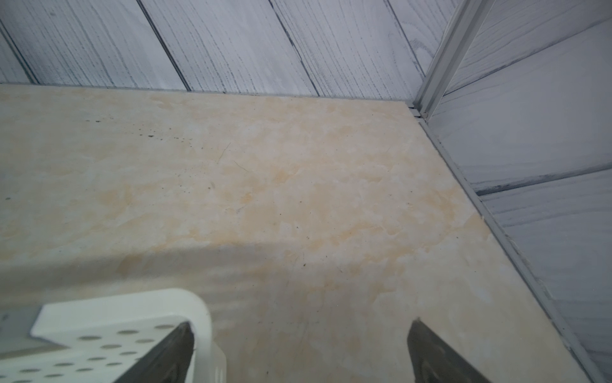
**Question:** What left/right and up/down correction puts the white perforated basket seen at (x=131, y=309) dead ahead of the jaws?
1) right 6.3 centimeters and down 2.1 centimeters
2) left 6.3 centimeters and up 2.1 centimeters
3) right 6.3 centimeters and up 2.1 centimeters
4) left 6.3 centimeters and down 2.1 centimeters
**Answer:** 2) left 6.3 centimeters and up 2.1 centimeters

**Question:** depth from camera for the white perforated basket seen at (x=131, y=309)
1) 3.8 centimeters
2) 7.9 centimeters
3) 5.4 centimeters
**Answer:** 2) 7.9 centimeters

